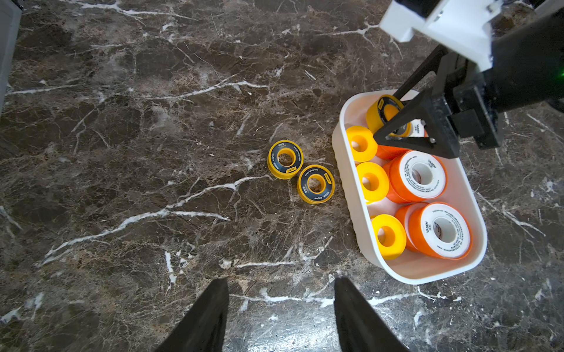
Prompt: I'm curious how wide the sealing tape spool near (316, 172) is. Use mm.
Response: 57

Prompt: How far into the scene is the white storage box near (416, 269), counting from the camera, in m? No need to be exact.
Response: 0.26

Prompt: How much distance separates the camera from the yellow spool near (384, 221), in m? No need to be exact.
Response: 0.29

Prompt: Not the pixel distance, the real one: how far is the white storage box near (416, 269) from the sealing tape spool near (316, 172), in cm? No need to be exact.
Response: 18

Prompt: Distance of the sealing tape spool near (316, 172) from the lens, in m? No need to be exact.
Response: 0.30

